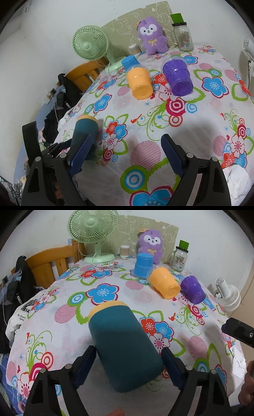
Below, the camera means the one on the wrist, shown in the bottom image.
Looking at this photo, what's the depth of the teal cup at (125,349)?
The depth is 3.5 in.

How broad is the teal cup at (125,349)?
It's about 2.3 in across.

